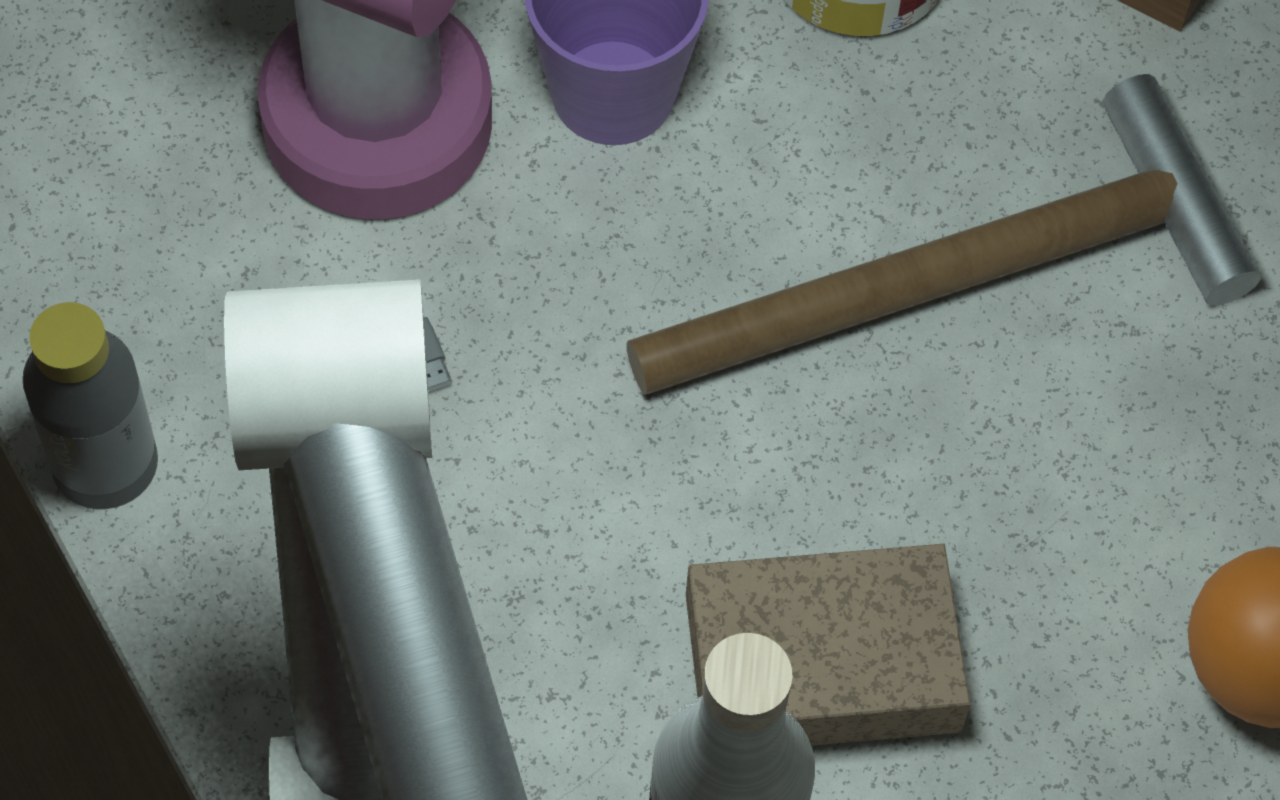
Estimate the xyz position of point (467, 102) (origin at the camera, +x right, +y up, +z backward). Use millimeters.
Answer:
(-77, 133, -1388)

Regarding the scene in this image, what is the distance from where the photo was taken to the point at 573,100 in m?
1.386

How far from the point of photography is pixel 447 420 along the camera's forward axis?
1356 mm

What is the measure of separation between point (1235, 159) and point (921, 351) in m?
0.180

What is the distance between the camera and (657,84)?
4.489ft

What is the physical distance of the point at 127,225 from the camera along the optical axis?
1395 mm

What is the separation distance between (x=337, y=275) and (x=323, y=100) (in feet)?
0.262

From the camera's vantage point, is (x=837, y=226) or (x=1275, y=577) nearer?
(x=1275, y=577)

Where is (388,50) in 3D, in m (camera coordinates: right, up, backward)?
(-0.107, 0.148, -1.316)

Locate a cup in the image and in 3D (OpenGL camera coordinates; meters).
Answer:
[615,39], at (-0.011, 0.167, -1.440)

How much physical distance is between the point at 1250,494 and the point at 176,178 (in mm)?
500

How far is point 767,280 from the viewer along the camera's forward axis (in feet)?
4.565

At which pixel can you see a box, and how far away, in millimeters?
(845, 636), 1278 millimeters

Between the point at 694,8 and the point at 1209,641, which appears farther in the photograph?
the point at 694,8

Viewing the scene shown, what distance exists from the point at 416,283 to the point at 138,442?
25.9 cm

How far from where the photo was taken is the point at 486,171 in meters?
1.413

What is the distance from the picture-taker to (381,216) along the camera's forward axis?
4.572 ft

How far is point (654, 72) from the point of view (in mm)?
1353
